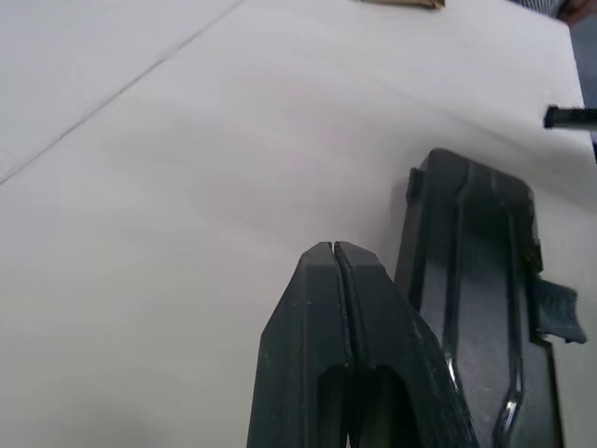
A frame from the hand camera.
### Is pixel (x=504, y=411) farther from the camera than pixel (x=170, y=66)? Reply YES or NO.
NO

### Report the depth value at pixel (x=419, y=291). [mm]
194 millimeters

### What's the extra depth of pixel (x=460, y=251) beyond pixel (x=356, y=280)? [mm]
144 millimeters

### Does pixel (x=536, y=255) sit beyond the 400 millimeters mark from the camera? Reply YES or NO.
NO

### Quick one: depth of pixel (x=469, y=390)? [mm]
170 millimeters

